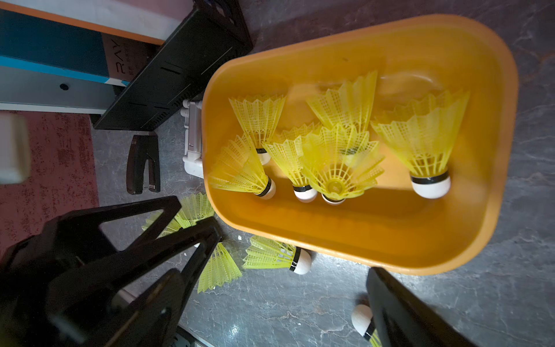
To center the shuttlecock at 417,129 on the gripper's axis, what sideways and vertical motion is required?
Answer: right: 10.0 cm, up: 5.0 cm
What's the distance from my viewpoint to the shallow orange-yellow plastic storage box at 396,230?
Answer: 18.4 cm
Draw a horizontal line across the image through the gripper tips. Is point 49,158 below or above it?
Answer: above
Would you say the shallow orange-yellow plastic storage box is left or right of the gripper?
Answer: right
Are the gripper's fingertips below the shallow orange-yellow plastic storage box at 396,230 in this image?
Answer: yes
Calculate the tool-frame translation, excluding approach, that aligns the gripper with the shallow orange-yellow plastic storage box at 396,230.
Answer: right: 11.4 cm, down: 4.2 cm
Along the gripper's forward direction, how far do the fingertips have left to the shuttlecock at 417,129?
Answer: 7.3 cm
